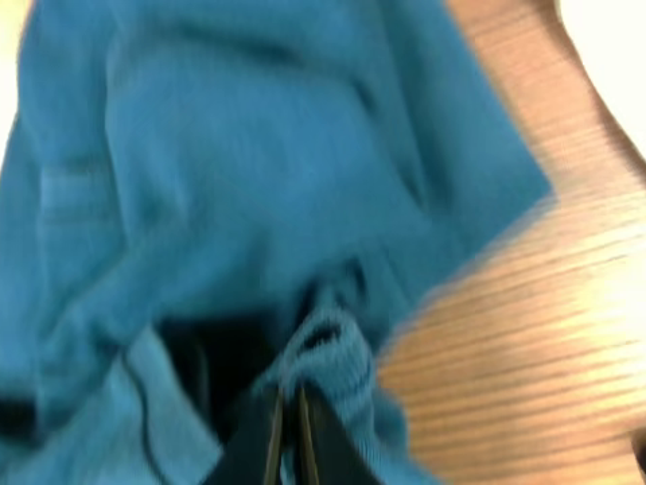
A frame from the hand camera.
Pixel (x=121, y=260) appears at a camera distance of 0.179 metres.
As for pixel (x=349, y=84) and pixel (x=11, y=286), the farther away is pixel (x=11, y=286).
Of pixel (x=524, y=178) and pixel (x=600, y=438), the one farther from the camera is pixel (x=600, y=438).
